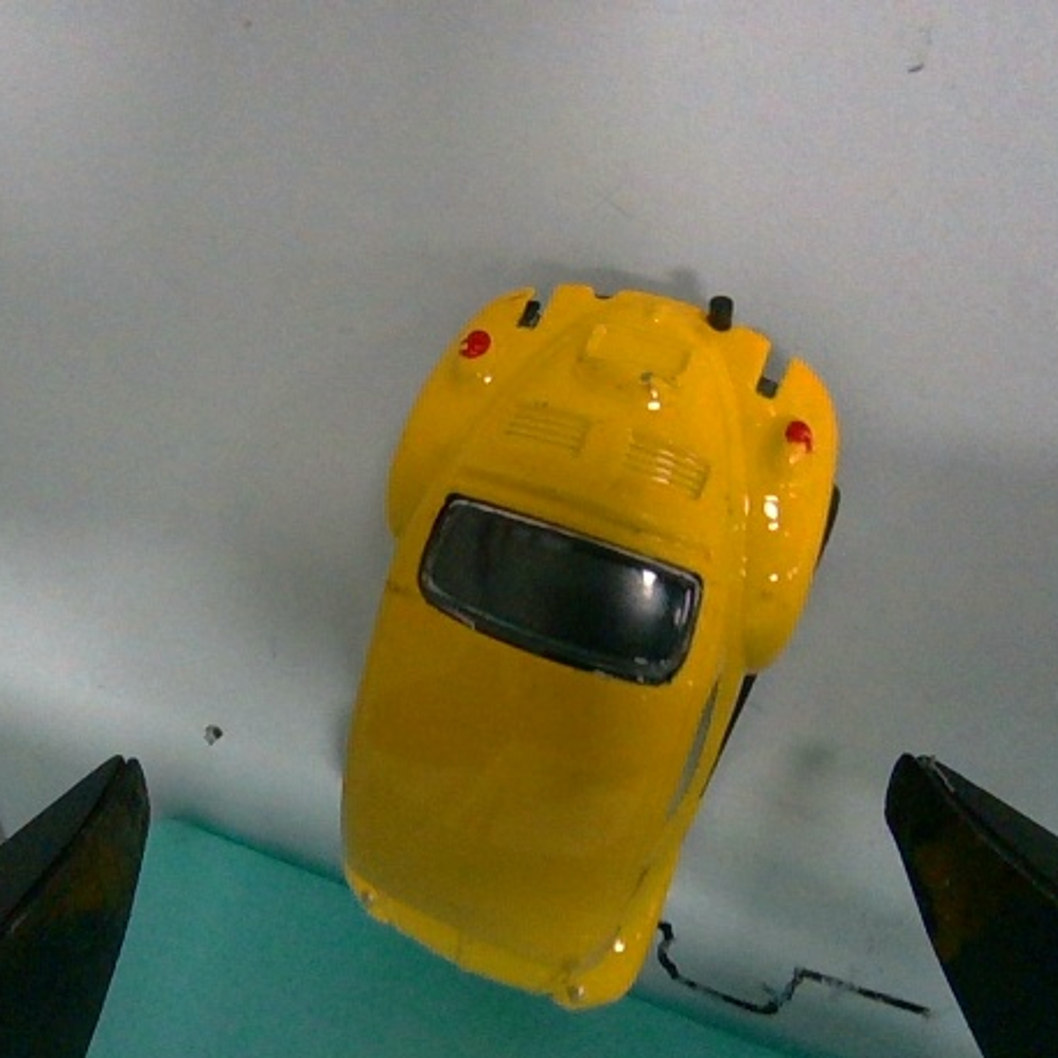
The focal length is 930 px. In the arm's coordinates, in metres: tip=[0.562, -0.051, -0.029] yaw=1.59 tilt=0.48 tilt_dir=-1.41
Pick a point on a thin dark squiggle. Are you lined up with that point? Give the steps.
Thin dark squiggle: pixel (765, 1008)
Spot straight below the gripper: (501, 763)
Offset right in the picture ≈ 0.038 m
Offset up in the picture ≈ -0.066 m
Picture right, in the arm's axes = (cos(yaw), sin(yaw)) = (cos(1.59), sin(1.59)) = (-0.019, 1.000)
Picture up, in the arm's axes = (-sin(yaw), cos(yaw)) = (-1.000, -0.019)
Move = offset right × picture right + offset up × picture up = 0.038 × (-0.019, 1.000) + (-0.066) × (-1.000, -0.019) = (0.065, 0.039) m
Goal = tip + move = (0.562, -0.051) + (0.065, 0.039) = (0.627, -0.012) m
Length of the move = √(0.065² + 0.039²) = 0.076 m
Lined up (within 0.02 m)? 0.076 ≥ 0.02, so no
